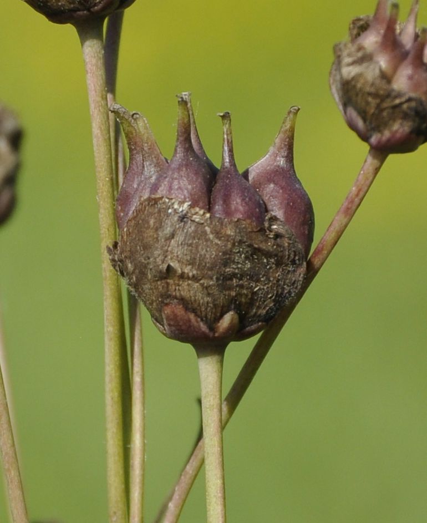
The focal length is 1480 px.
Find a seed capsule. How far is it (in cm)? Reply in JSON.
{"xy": [206, 246], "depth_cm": 6.8}
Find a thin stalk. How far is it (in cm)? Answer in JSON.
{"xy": [131, 301], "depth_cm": 7.9}
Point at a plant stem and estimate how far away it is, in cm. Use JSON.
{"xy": [277, 324], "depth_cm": 7.2}
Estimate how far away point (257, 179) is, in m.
0.071
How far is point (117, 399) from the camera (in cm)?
7.8
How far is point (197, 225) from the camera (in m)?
0.067
